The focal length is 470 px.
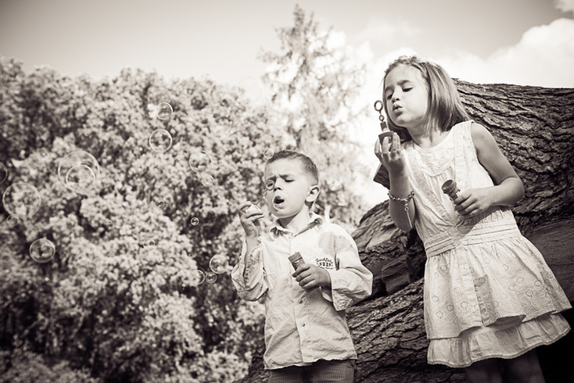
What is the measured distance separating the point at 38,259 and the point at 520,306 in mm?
6198

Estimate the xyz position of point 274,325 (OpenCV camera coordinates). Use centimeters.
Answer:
(-6, 64, 225)

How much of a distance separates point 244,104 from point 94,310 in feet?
19.6

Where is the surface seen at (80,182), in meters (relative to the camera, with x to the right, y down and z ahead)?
(-2.67, -0.12, 6.07)

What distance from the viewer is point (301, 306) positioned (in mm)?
2252

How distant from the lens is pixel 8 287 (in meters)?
11.6

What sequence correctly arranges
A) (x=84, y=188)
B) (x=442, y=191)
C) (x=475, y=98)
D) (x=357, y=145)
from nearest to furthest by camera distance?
(x=442, y=191), (x=475, y=98), (x=84, y=188), (x=357, y=145)

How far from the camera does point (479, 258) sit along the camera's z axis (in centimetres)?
203

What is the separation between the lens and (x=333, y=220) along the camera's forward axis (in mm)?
11812

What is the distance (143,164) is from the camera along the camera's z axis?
34.1ft

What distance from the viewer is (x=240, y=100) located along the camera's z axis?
11.5 meters

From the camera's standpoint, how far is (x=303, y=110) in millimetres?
12609

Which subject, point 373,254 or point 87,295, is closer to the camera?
point 373,254

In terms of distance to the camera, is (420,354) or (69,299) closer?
(420,354)

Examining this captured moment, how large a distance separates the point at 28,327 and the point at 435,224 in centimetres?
1244

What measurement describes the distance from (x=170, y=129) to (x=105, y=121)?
1.63 meters

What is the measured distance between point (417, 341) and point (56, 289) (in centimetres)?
986

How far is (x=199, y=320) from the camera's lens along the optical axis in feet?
35.9

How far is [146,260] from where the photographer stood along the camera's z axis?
970 cm

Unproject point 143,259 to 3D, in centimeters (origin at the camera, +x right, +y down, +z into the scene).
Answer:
(-295, 141, 970)

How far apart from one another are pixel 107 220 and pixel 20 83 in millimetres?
4787

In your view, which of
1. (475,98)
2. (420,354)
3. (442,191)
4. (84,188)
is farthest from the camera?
(84,188)

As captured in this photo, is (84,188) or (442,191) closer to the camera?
(442,191)
